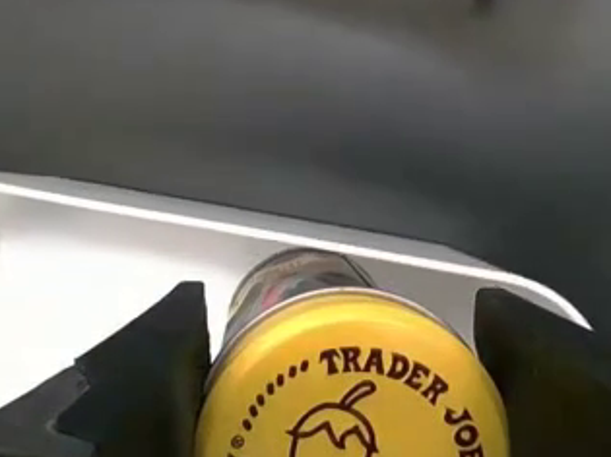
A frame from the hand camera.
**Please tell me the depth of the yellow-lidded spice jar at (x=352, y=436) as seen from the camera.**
~3.4 inches

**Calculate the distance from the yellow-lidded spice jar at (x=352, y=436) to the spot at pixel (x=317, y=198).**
~5.3 inches

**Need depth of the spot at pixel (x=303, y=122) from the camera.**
~8.4 inches

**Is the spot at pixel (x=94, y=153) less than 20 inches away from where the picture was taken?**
Yes

